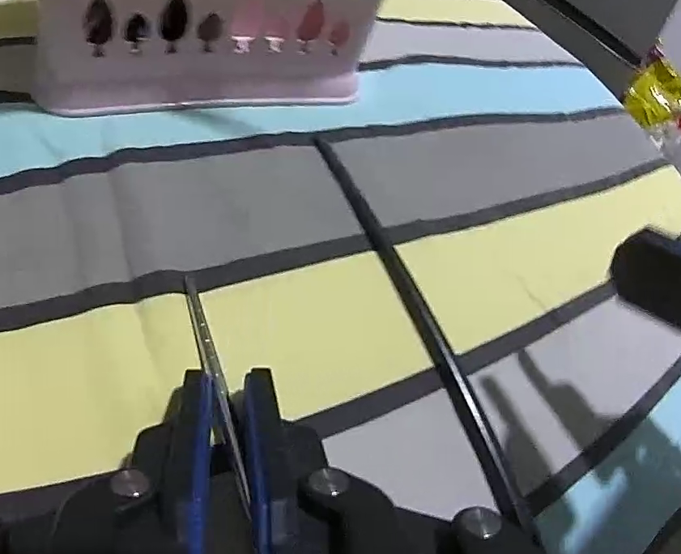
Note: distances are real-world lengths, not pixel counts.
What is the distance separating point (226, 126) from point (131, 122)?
3.6 centimetres

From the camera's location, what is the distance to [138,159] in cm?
15.7

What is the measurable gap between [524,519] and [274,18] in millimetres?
193

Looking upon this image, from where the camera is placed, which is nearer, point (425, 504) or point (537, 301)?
point (425, 504)

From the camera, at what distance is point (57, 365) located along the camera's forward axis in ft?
0.364

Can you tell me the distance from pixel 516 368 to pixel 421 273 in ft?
0.155

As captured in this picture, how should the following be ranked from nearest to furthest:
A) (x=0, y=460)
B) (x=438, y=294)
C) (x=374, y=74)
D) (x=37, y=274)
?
(x=0, y=460), (x=37, y=274), (x=438, y=294), (x=374, y=74)

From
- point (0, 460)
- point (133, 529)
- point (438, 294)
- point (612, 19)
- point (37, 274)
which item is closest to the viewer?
point (133, 529)

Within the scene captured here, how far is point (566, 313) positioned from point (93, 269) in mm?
173

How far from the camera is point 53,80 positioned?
0.152 m

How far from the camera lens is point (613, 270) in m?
0.121

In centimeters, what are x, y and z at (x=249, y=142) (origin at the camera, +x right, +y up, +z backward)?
(-3.3, 5.0, -18.0)

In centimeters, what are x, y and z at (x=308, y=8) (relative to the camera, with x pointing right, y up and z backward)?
(-0.8, 10.3, -17.3)

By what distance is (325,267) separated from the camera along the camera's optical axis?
0.159 metres

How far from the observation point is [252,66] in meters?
0.185

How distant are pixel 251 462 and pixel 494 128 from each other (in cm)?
21.5

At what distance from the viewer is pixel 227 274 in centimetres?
14.5

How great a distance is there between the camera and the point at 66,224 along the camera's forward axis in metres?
0.134

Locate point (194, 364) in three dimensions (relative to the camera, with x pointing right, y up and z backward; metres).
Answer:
(-0.038, -0.023, -0.126)

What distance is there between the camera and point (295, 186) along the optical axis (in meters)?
0.175

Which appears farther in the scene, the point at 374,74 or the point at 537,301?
the point at 374,74

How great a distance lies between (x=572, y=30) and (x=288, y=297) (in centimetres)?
115.7

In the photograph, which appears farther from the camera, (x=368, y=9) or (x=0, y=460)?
(x=368, y=9)
